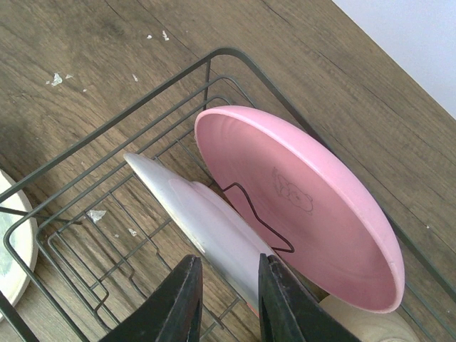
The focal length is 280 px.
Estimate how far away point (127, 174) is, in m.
0.311
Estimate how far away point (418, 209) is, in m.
0.370
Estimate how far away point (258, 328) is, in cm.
30.2
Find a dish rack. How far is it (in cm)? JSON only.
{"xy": [86, 249], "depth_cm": 28.8}
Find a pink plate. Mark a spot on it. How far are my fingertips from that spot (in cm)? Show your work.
Where the fingertips would meet: pixel (231, 271), depth ≈ 9.5 cm
Pink plate: pixel (306, 195), depth ≈ 21.6 cm
Forward = object depth − fingertip depth = 21.6 − 9.5 = 12.1 cm
Right of the fingertips ≈ 6.1 cm
Down from the fingertips ≈ -1.5 cm
Straight-line distance = √(forward² + right² + down²) = √(12.1² + 6.1² + (-1.5)²) = 13.6 cm
